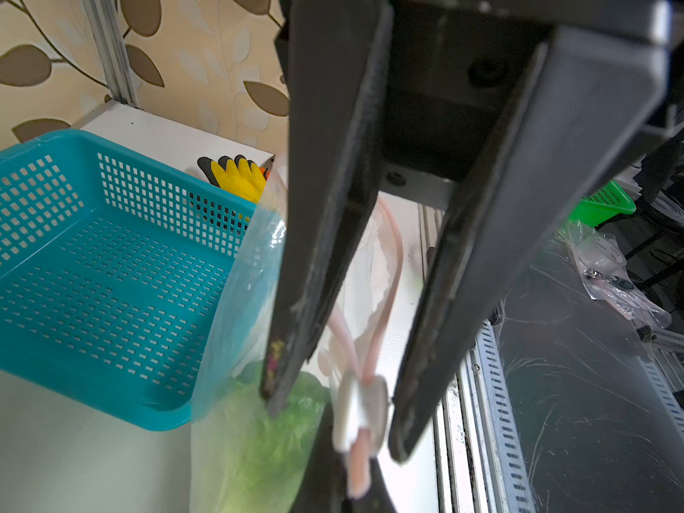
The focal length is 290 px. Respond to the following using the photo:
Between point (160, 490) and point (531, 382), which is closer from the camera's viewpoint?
point (160, 490)

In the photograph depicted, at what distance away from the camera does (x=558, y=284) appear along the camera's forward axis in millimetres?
636

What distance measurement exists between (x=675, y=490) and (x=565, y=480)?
199 mm

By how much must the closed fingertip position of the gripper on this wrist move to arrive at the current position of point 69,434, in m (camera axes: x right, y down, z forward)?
(-0.278, 0.118, 0.196)

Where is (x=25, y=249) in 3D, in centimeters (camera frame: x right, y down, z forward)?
(-41.4, -0.8, 37.6)

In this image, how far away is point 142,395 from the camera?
324mm

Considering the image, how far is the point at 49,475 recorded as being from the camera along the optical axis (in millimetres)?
272

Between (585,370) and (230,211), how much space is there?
658mm

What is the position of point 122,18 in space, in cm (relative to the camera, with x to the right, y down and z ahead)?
(-44.1, -44.9, 57.6)

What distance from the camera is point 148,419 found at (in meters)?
0.253

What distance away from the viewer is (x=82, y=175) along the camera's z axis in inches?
16.36

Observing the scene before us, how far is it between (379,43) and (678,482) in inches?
28.43

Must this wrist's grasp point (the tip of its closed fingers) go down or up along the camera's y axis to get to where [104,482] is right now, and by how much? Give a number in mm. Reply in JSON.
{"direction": "down", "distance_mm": 154}

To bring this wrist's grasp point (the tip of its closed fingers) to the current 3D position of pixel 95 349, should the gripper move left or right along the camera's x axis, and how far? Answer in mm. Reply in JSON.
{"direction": "left", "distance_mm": 291}

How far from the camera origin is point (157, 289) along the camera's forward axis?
0.399 metres

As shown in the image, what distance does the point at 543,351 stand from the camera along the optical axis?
0.511 m

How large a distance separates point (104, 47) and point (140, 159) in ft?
1.290

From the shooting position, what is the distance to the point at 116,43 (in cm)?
59.2

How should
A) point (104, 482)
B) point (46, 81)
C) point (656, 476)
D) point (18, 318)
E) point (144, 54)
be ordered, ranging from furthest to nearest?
point (144, 54), point (46, 81), point (656, 476), point (18, 318), point (104, 482)

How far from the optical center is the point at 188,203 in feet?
1.360

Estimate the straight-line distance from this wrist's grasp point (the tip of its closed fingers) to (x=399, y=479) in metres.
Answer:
0.327

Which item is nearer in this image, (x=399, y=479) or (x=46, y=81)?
(x=399, y=479)

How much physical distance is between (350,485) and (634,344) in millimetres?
807

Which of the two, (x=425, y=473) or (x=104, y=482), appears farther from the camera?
(x=425, y=473)

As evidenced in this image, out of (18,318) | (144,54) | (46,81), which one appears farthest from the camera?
(144,54)

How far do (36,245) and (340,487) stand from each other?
526 mm

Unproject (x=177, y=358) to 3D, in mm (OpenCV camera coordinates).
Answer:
(-204, 119, 356)
